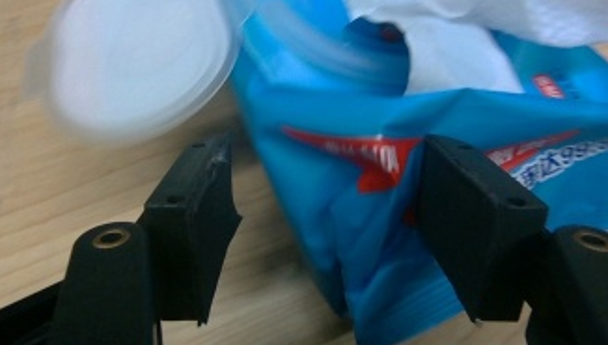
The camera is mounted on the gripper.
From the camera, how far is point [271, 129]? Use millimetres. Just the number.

120

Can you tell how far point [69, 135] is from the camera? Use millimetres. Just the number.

203

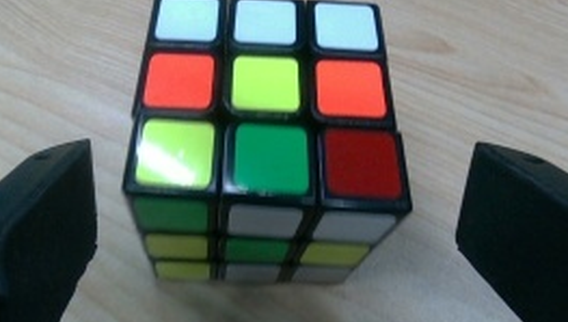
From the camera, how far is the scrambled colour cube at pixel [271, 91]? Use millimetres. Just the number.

101

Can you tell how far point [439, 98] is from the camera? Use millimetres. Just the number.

179

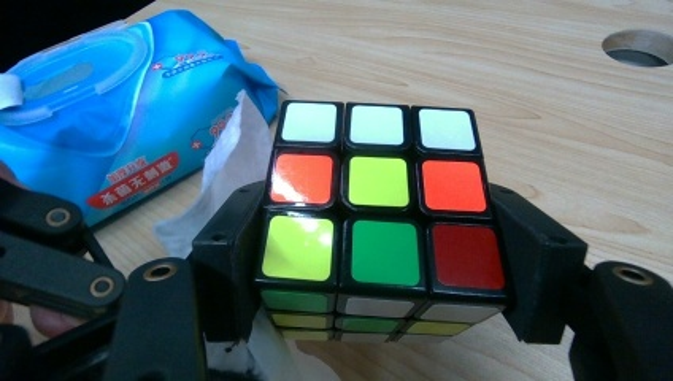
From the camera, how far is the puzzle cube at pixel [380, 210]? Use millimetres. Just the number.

72

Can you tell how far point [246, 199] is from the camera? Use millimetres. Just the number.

77

